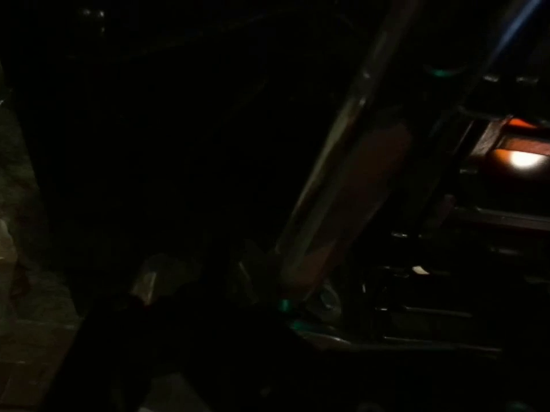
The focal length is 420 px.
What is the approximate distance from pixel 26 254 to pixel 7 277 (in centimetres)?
2.9

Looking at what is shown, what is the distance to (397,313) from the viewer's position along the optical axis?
14.38 inches

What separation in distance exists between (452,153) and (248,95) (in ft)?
0.435

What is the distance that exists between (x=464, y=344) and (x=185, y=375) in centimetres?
34.3

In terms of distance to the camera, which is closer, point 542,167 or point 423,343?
point 542,167

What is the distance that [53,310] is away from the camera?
17.60 inches

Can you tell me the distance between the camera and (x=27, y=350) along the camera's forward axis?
1.443ft

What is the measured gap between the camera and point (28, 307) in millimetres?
444

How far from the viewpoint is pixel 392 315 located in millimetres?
372

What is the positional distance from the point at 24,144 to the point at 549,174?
1.180 ft

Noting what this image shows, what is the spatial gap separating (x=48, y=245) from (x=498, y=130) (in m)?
0.367

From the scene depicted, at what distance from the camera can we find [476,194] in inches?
10.92

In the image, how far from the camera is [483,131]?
0.256 metres

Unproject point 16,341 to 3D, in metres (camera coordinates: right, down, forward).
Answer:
(-0.279, 0.147, 0.444)

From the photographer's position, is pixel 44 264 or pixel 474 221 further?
pixel 44 264

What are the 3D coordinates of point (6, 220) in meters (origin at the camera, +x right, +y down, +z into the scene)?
(-0.228, 0.012, 0.349)

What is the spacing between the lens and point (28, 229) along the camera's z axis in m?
0.359

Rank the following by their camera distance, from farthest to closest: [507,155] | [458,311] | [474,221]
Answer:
[458,311], [474,221], [507,155]

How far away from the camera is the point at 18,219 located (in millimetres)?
350

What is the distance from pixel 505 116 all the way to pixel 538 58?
3.5cm

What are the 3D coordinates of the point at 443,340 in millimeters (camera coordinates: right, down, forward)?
(150, 120, 380)

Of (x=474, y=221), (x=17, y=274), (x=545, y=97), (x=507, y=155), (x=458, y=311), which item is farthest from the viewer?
(x=17, y=274)

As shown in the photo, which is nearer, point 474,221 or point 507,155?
point 507,155
